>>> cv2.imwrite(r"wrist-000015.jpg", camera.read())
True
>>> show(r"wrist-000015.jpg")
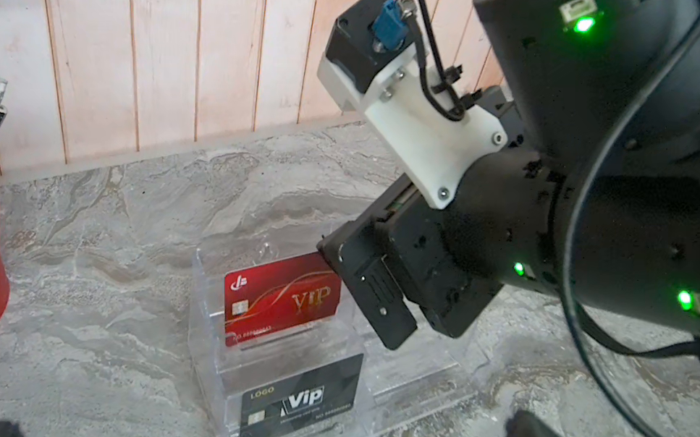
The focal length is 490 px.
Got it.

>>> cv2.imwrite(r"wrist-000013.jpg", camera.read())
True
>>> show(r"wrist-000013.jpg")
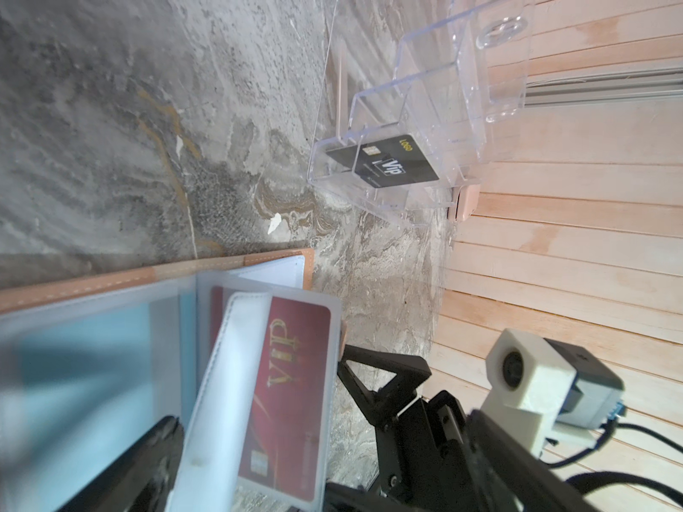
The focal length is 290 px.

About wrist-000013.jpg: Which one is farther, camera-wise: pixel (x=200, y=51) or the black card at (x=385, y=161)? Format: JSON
{"result": "black card at (x=385, y=161)"}
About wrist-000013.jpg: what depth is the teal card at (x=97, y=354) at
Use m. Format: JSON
{"result_m": 0.090}
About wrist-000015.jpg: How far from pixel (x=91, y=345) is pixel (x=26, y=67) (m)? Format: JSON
{"result_m": 0.251}
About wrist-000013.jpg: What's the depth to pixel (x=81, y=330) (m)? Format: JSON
{"result_m": 0.086}
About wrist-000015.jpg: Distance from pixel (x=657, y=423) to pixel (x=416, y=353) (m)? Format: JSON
{"result_m": 0.183}
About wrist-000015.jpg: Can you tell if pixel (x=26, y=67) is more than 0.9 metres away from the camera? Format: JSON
{"result": false}
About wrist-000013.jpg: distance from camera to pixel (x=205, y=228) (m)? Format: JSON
{"result_m": 0.121}
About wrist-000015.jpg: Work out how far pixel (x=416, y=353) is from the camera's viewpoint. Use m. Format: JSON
{"result_m": 0.406}
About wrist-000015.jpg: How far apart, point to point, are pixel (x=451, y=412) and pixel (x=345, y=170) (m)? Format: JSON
{"result_m": 0.250}
